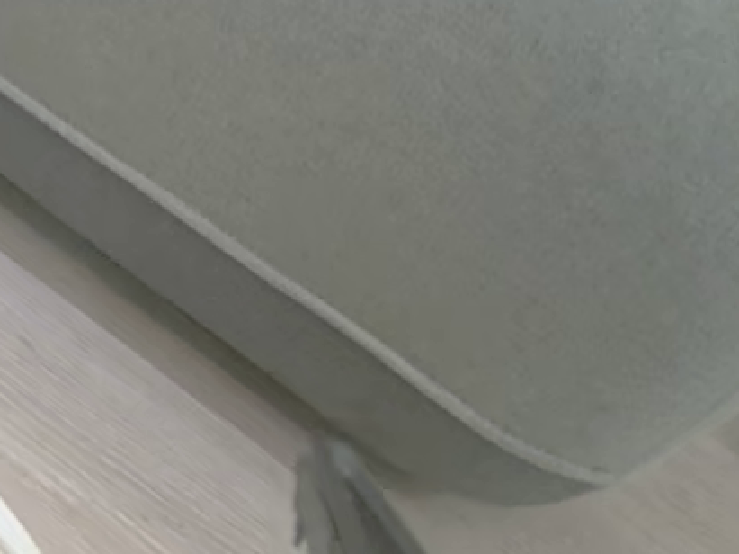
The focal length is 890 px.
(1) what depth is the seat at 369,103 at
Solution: Maybe 43.5 cm.
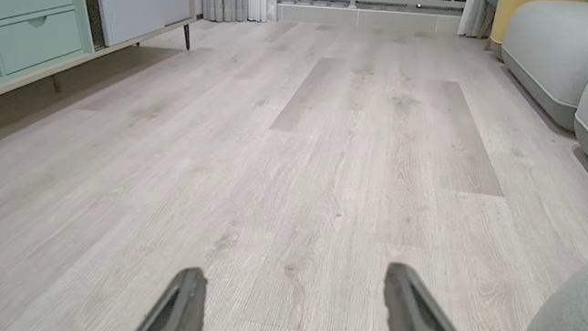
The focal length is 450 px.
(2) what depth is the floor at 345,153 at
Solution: Maybe 148.7 cm.
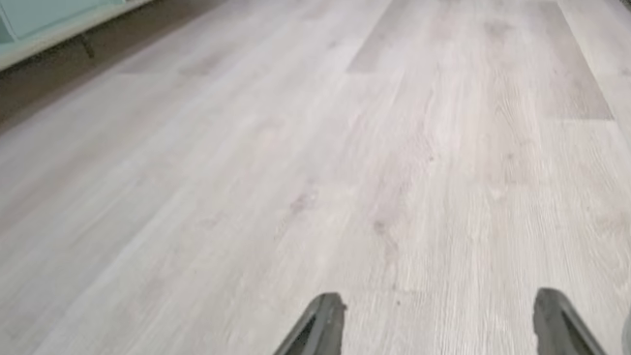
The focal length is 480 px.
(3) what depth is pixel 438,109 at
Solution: Maybe 124.9 cm.
